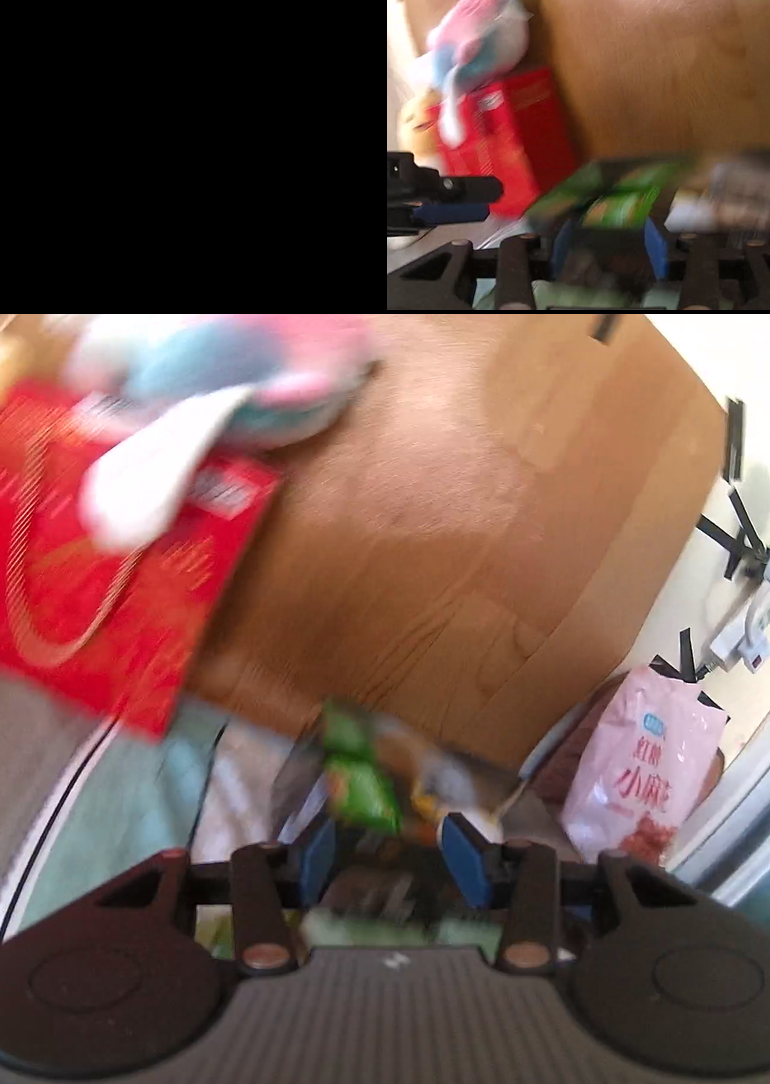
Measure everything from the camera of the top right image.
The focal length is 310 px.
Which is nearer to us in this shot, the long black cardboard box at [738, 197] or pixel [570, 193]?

Should be the long black cardboard box at [738, 197].

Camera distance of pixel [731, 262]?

The camera is 79 millimeters from pixel [731, 262].

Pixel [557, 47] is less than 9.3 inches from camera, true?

nope

